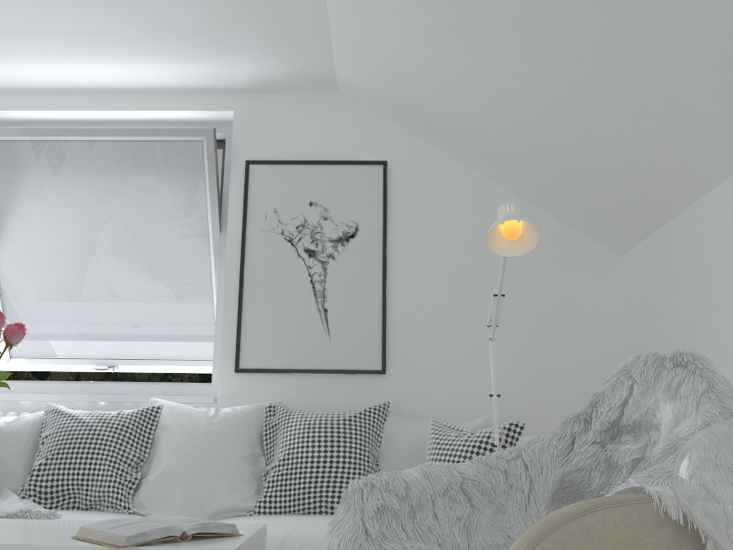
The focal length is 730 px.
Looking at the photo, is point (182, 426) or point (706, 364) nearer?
point (706, 364)

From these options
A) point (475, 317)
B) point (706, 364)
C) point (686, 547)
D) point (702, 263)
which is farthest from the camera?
point (475, 317)

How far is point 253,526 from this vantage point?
6.62 feet

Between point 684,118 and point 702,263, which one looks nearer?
point 684,118

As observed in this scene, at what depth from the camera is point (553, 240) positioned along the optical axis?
359 centimetres

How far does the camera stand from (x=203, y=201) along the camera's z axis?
3.76m

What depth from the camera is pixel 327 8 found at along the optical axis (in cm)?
302

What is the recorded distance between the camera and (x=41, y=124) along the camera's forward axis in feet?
12.9

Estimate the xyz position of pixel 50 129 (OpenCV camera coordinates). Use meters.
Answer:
(-1.58, -0.73, 3.63)

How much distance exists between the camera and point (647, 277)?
127 inches

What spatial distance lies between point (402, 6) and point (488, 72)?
0.40m

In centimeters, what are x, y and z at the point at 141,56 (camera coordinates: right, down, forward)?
(-107, -103, 343)

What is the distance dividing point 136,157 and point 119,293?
0.75 m

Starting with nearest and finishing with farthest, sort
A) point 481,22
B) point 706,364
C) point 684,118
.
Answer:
point 706,364
point 684,118
point 481,22

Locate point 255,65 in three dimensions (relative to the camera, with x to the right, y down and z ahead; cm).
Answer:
(-54, -101, 351)

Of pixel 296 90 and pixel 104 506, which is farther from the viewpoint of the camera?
pixel 296 90

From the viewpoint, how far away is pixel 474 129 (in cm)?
325

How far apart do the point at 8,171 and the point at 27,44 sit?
72cm

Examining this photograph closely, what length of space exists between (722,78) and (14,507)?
8.68ft

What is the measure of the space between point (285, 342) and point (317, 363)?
0.19 meters

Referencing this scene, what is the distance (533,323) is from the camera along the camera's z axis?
3509mm

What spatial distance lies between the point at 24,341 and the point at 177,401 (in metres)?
1.21

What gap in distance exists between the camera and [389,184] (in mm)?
3675
